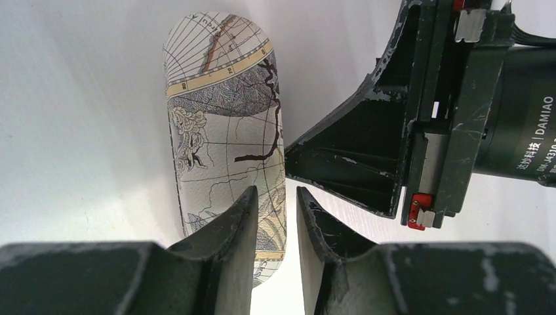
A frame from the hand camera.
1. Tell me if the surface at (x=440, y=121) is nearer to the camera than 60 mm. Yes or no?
No
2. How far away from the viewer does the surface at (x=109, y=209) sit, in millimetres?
Roughly 163 mm
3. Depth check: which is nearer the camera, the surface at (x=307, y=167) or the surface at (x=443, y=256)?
The surface at (x=443, y=256)
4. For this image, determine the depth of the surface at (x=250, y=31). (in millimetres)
Roughly 143 mm
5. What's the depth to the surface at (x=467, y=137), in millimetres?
Roughly 101 mm
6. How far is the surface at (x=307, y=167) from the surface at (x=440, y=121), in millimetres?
Roughly 75 mm
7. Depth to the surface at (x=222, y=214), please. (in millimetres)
Roughly 102 mm
